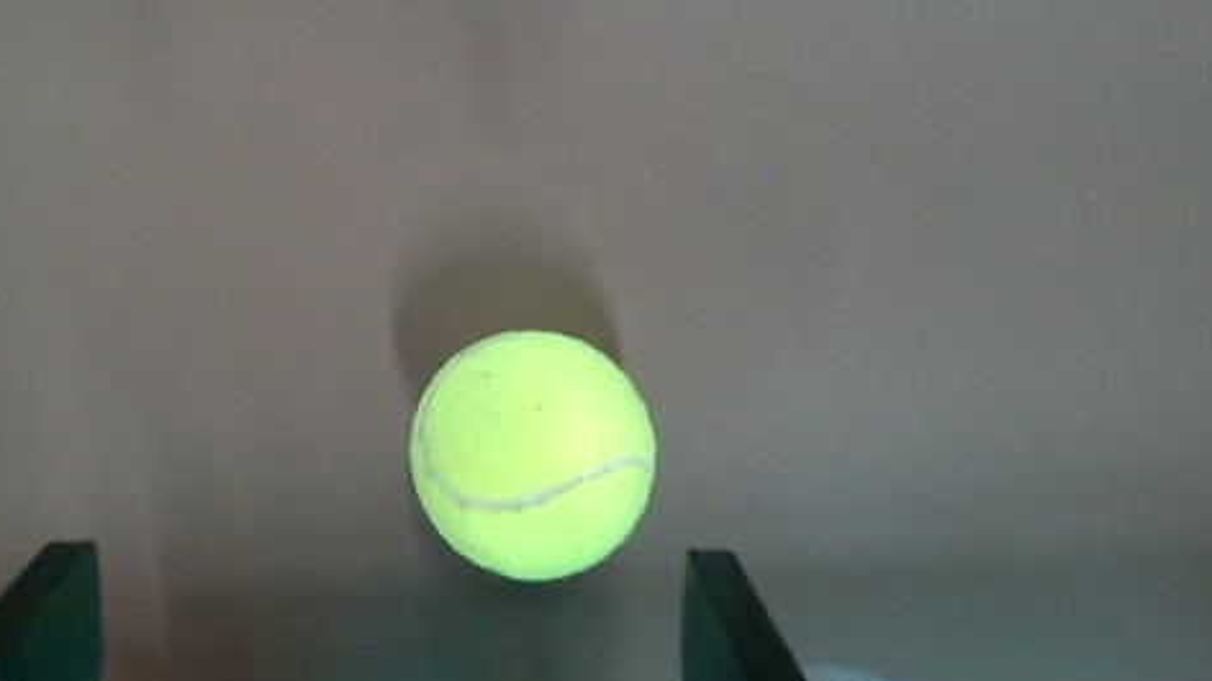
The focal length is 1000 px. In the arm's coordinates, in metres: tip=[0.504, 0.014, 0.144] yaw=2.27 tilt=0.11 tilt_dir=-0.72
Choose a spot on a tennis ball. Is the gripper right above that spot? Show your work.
Tennis ball: at (530, 451)
Going straight down, the gripper lands at: (460, 394)
Error right in the image ~ 0.019 m
Error up in the image ~ -0.010 m
Image right, in the arm's axes = (cos(yaw), sin(yaw)) = (cos(2.27), sin(2.27)) = (-0.644, 0.765)
Image up, in the arm's axes = (-sin(yaw), cos(yaw)) = (-0.765, -0.644)
Move = error right * image right + error up * image up = 0.019 * (-0.644, 0.765) + (-0.010) * (-0.765, -0.644) = (-0.005, 0.021) m
Target = tip + move = (0.504, 0.014) + (-0.005, 0.021) = (0.499, 0.035) m
Length of the move = sqrt((-0.005)**2 + 0.021**2) = 0.022 m
Lined up (within 0.02 m)? 0.022 >= 0.02, so no
